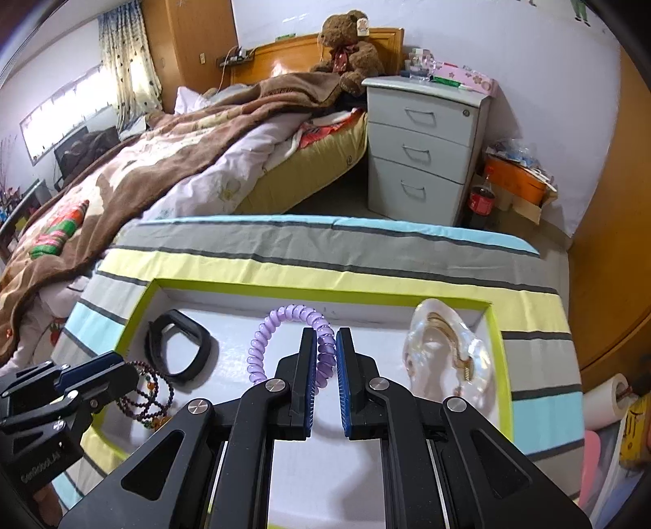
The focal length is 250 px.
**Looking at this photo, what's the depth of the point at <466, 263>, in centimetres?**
21.2 centimetres.

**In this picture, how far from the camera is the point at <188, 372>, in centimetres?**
15.3 centimetres.

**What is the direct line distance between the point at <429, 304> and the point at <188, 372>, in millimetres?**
171 millimetres.

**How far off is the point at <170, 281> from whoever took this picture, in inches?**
7.4 inches.

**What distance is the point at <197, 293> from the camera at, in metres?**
0.192 metres.

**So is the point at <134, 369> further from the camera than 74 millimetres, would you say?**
Yes.

